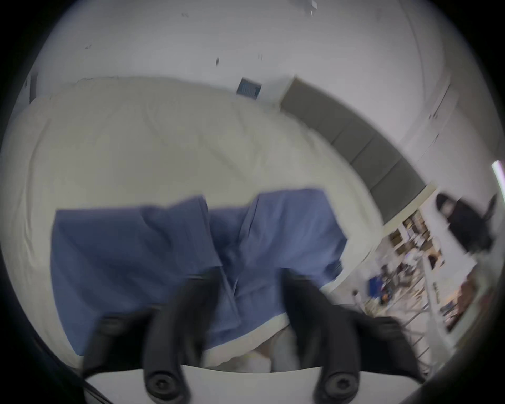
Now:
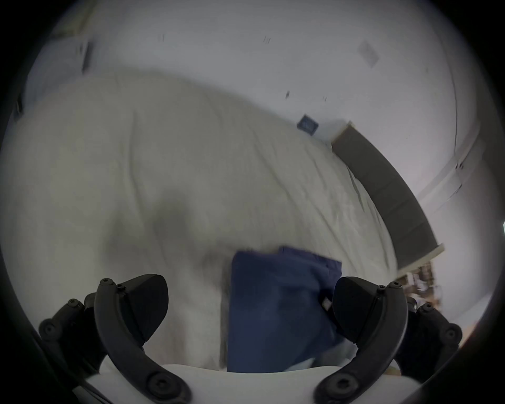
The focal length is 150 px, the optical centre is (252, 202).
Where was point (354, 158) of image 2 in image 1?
[304, 109]
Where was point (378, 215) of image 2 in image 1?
[343, 162]
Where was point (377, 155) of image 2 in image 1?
[328, 100]
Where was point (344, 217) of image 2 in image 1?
[274, 158]
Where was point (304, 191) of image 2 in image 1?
[196, 133]
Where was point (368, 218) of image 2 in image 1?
[328, 165]
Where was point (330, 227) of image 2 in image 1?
[235, 167]
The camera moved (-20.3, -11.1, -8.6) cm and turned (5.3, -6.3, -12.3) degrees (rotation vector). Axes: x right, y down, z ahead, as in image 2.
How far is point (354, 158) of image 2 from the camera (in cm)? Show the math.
In image 1: (304, 109)
Lens distortion: too large to triangulate
Depth ≈ 91.1 cm
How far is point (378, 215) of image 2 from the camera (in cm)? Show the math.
In image 1: (343, 162)
Lens distortion: too large to triangulate
Depth ≈ 66.5 cm
